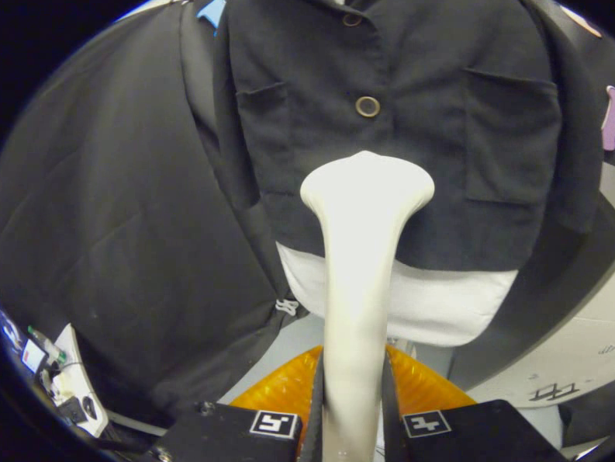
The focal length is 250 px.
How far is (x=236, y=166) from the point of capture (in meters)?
0.263

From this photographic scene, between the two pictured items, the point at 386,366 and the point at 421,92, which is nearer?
the point at 386,366

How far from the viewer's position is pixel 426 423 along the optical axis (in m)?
0.048

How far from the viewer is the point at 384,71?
0.433 feet

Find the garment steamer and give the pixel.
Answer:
(357, 277)

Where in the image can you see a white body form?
(443,303)

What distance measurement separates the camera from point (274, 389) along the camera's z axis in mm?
87

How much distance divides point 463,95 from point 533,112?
53mm

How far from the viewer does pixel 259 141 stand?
0.211 metres

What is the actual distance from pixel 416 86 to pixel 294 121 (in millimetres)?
99

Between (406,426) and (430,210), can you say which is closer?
(406,426)

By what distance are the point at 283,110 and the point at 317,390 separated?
218 mm

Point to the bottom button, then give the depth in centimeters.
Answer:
(367, 106), 15.3 centimeters

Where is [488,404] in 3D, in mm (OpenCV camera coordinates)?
(58, 68, 46)

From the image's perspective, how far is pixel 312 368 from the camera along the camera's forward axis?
10.6 centimetres

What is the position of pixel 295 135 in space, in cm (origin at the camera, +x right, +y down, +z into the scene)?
(-1.3, -9.0, 19.3)

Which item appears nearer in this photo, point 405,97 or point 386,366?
point 386,366

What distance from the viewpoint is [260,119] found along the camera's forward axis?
19.9 centimetres

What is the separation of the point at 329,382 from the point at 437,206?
0.147 metres

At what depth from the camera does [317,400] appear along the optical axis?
79mm
